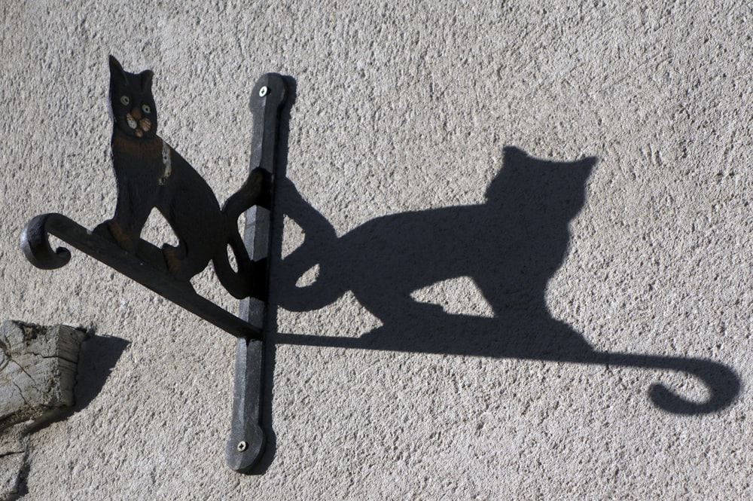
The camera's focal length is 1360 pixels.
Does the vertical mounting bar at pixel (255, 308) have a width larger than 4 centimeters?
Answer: no
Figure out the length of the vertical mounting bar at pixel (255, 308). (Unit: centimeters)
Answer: around 25.0 centimeters
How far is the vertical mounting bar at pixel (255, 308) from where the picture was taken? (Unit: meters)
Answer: I'd estimate 0.855 meters.
